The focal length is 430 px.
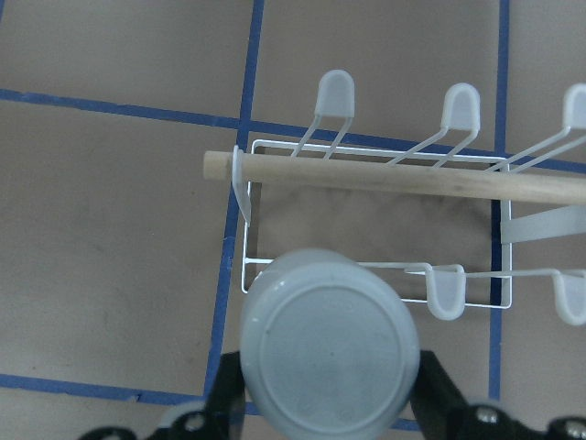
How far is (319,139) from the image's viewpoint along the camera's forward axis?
38.0cm

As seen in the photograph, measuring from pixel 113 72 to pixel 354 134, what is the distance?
222 mm

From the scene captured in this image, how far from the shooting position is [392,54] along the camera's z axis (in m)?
0.39

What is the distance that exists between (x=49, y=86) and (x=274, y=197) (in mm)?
221

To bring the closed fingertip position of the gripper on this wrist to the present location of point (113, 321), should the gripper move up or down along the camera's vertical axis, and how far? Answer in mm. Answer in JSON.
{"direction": "down", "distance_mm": 25}

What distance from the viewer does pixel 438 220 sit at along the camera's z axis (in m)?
0.37

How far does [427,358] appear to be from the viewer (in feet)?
0.47

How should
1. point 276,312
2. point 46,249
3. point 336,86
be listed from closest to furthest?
point 276,312 < point 336,86 < point 46,249

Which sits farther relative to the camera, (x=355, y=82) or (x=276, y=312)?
(x=355, y=82)

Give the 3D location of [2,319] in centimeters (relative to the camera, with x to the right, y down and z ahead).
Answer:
(-23.9, 8.1, 34.6)

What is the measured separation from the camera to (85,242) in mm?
357

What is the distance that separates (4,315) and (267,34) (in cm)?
33.0

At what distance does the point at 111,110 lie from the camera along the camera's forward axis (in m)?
0.37

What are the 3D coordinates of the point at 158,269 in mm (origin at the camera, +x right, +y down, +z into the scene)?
(-114, 41, 357)

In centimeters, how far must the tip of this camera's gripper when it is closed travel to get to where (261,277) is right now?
4.4

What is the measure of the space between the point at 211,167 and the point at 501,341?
0.30m

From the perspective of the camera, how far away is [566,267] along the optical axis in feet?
1.23

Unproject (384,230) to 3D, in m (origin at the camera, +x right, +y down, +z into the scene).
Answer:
(0.077, 0.009, 0.369)

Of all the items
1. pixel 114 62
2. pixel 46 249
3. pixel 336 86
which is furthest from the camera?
pixel 114 62

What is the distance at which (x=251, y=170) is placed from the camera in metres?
0.20

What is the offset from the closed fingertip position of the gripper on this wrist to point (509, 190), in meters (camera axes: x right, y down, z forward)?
(0.090, -0.072, 0.042)

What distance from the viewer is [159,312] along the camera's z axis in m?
0.35

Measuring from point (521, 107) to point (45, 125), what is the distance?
0.43 meters

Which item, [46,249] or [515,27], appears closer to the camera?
[46,249]

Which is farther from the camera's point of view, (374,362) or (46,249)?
(46,249)

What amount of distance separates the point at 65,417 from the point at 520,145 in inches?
17.78

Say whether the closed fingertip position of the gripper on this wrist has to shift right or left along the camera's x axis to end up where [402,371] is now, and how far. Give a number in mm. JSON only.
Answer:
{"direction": "right", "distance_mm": 23}
